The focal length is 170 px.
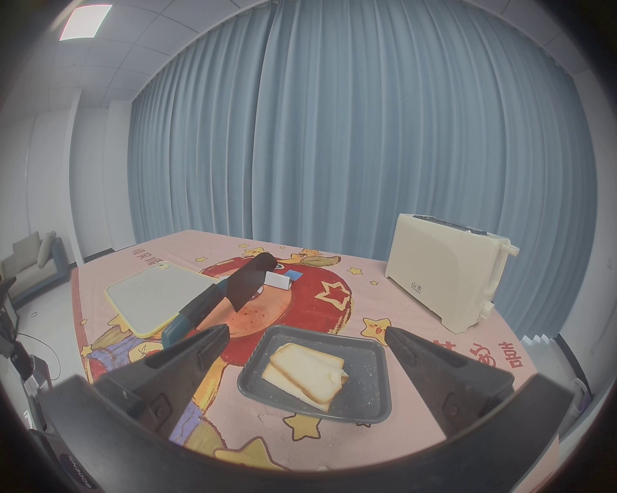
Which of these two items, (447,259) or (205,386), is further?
(447,259)

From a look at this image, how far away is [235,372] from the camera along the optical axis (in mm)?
152

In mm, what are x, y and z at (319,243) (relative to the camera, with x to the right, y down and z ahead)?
(72, -21, 1050)

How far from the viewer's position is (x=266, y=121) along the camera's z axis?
0.92m

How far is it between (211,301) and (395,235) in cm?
36.9

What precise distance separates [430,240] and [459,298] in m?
0.11

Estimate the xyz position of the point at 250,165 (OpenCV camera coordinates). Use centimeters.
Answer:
(-39.8, -56.3, 104.5)

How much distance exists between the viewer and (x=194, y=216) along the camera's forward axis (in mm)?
1402

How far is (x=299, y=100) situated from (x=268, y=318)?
1.17 meters

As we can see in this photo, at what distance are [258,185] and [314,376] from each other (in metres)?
1.11

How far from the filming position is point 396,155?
74.6 centimetres

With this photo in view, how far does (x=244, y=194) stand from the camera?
3.611ft

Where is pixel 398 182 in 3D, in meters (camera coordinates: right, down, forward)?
(0.481, -0.345, 0.788)

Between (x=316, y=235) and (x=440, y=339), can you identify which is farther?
(x=316, y=235)

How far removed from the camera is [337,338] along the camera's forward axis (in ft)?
0.66

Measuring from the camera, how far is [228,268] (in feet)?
1.27

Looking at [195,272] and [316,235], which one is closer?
[195,272]

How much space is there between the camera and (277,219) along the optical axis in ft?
3.57

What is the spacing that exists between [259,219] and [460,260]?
43.61 inches

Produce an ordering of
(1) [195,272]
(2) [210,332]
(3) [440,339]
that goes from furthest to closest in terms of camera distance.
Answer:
(1) [195,272]
(3) [440,339]
(2) [210,332]

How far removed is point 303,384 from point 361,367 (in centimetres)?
7.8

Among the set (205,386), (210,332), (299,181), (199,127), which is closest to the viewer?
(210,332)

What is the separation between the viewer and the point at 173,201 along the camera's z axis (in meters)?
1.46
